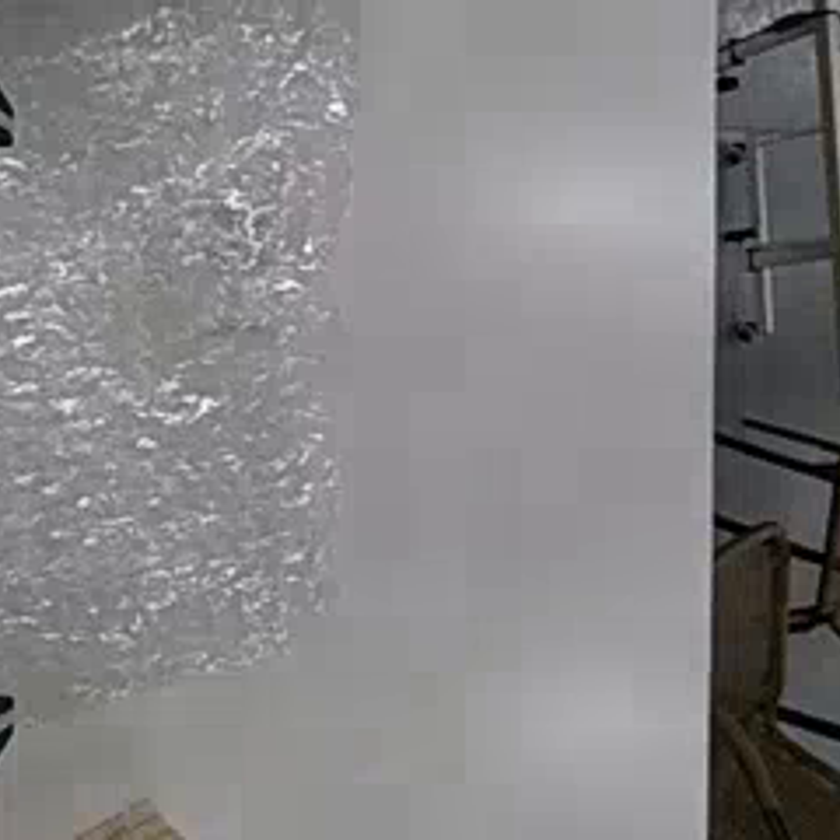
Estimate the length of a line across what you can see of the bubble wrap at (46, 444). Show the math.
Physical size: about 18.4 cm
Endpoints: (44, 714), (49, 56)
Size in the image = sqrt((49 - 44)^2 + (714 - 56)^2) = 658 px
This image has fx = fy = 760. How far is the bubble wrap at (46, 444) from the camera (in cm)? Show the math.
Depth = focal length * physical size / size in the image = 760 * 18.4 / 658 = 21.3 cm
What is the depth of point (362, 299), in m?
0.291
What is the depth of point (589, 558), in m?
0.383
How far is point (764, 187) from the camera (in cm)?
209.0
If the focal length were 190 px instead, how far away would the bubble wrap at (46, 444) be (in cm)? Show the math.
Depth = focal length * physical size / size in the image = 190 * 18.4 / 658 = 5.3 cm
